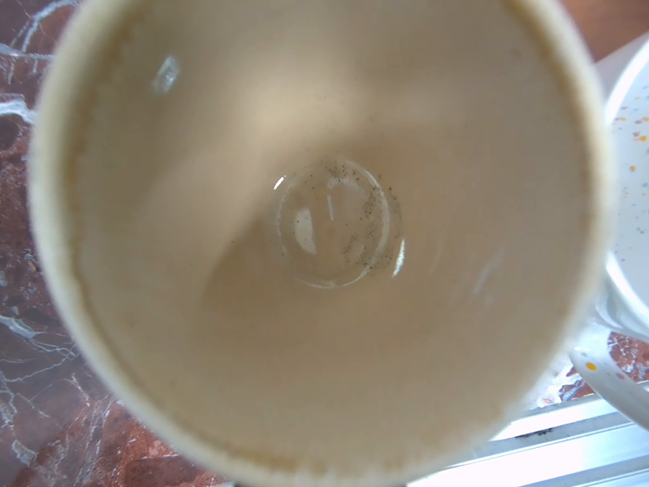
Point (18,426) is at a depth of 165 mm.
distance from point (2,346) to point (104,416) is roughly 73 mm
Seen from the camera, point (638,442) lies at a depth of 176 mm.
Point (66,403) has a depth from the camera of 165 mm.
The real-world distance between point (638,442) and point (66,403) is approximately 357 mm.
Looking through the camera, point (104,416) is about 166 mm away.
